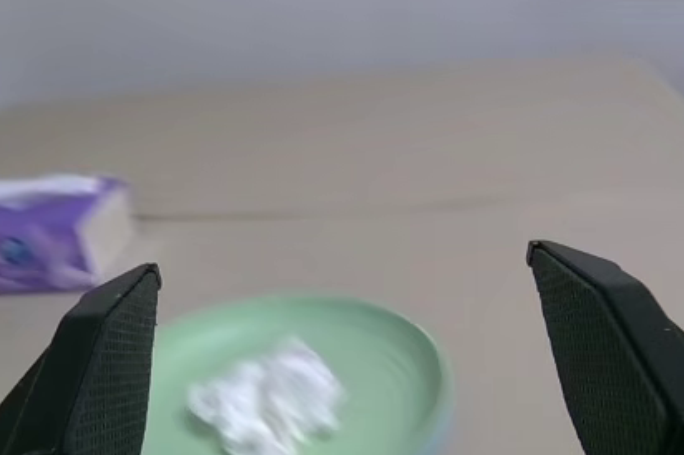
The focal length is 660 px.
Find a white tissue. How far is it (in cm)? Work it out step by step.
Pixel: (276, 401)
Opposite edges: (224, 447), (342, 390)
Apparent span = √((342 − 224)² + (447 − 390)²) = 131 px
Actual span ≈ 6.5 cm
Depth = focal length × actual span ÷ apparent span = 660 × 6.5 ÷ 131 = 32.7 cm
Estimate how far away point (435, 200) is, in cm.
62.8
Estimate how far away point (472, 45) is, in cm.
112.6
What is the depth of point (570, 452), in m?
0.34
